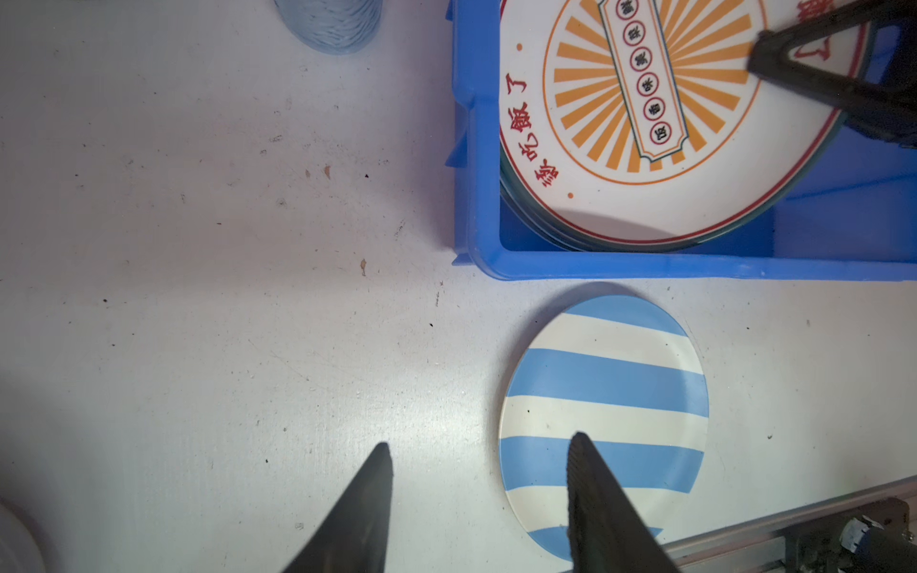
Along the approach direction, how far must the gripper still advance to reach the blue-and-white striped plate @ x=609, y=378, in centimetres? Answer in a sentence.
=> The forward offset of the blue-and-white striped plate @ x=609, y=378 from the gripper's fingertips along the gripper's pointing direction is 14.2 centimetres.
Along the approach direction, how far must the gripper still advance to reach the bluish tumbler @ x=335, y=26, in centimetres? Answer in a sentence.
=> The forward offset of the bluish tumbler @ x=335, y=26 from the gripper's fingertips along the gripper's pointing direction is 17.2 centimetres.
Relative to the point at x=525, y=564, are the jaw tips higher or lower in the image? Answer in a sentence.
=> In the image, the jaw tips appear higher than the point at x=525, y=564.
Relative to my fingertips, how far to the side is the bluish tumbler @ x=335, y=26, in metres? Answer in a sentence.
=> The lateral shift required before the jaws line up with the bluish tumbler @ x=335, y=26 is 0.071 metres to the left.
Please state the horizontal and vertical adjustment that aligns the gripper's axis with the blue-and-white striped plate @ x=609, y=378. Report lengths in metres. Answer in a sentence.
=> To line the gripper up with the blue-and-white striped plate @ x=609, y=378 in its own frame, it should move 0.127 metres to the right and 0.099 metres down.
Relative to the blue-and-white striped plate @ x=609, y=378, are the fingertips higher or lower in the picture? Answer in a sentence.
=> The fingertips are lower in the picture.
